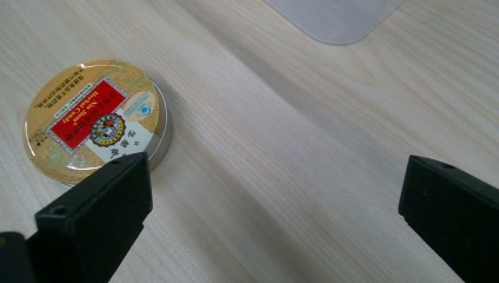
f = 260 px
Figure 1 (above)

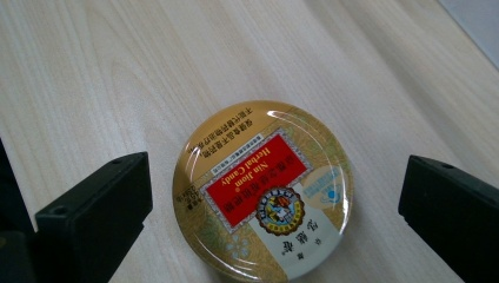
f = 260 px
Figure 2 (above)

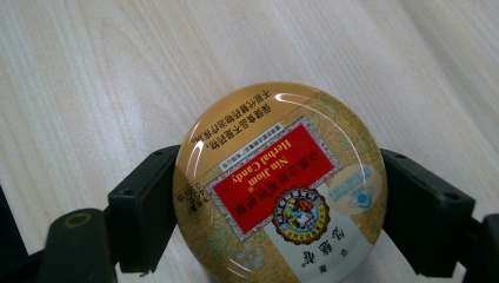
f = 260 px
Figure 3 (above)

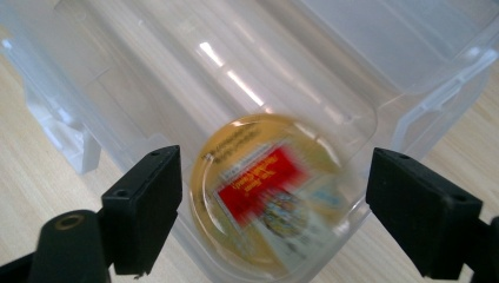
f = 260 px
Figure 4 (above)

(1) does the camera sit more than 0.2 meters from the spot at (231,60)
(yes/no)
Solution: Yes
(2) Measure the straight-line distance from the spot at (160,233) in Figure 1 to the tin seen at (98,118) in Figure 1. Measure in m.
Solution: Measured in 3D, the distance from the spot at (160,233) in Figure 1 to the tin seen at (98,118) in Figure 1 is 0.068 meters.
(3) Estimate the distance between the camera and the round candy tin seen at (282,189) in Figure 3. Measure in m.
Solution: The round candy tin seen at (282,189) in Figure 3 has a depth from the camera of 0.071 meters.
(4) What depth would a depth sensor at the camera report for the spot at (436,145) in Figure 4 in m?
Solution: The z-distance from the camera to the spot at (436,145) in Figure 4 is 0.238 meters.
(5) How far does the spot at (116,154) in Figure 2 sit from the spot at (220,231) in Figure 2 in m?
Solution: The distance from the spot at (220,231) in Figure 2 to the spot at (116,154) in Figure 2 is 0.068 meters.
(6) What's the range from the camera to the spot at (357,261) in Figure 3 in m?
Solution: The depth of the spot at (357,261) in Figure 3 is 0.068 meters.
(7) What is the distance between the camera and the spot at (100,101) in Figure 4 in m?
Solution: From the lens, the spot at (100,101) in Figure 4 is about 0.233 meters away.
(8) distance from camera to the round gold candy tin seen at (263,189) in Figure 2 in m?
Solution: The distance from the camera to the round gold candy tin seen at (263,189) in Figure 2 is 0.098 meters.
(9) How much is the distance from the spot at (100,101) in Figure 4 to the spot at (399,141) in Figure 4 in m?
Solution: The distance of the spot at (100,101) in Figure 4 from the spot at (399,141) in Figure 4 is about 0.278 meters.
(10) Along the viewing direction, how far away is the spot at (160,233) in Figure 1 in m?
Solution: Measured from the camera, the spot at (160,233) in Figure 1 is 0.134 meters away.
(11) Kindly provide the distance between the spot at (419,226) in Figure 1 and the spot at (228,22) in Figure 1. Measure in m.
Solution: The vector from the spot at (419,226) in Figure 1 to the spot at (228,22) in Figure 1 has a length of 0.160 meters.
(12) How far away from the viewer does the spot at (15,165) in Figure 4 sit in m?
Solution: The range from the camera to the spot at (15,165) in Figure 4 is 0.216 meters.
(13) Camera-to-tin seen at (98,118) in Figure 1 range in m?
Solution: The estimated depth of the tin seen at (98,118) in Figure 1 from the camera is 0.130 meters.
